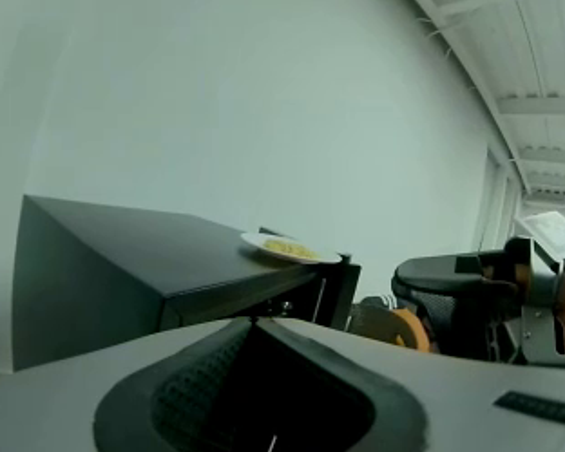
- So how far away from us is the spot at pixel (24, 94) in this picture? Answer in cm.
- 49.2 centimetres
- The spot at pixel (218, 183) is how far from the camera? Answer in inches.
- 37.4 inches
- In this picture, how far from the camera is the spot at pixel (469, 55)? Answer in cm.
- 198.6 centimetres
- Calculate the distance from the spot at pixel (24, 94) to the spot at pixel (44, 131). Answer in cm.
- 11.8 centimetres
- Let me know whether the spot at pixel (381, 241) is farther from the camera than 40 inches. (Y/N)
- Y
